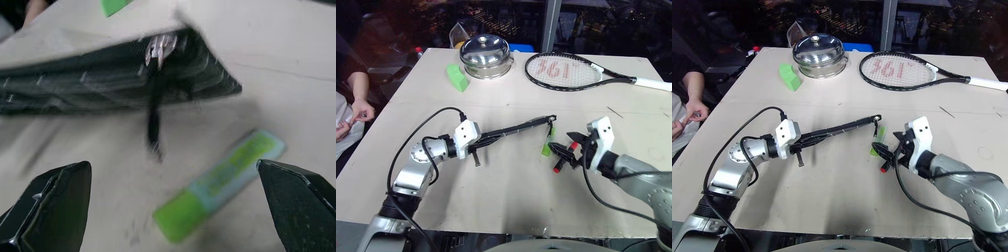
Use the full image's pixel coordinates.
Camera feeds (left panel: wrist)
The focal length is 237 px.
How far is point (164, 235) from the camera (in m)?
0.168
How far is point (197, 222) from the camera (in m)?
0.164
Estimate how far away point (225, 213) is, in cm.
16.2
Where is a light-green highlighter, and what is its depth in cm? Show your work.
Location: (221, 180)
Edges: (162, 231), (277, 137)
Apparent size = sqrt((277 - 162)^2 + (231 - 137)^2) = 149 px
Real size ≈ 11.0 cm
Distance = focal length * real size / apparent size = 237 * 11.0 / 149 = 17.5 cm
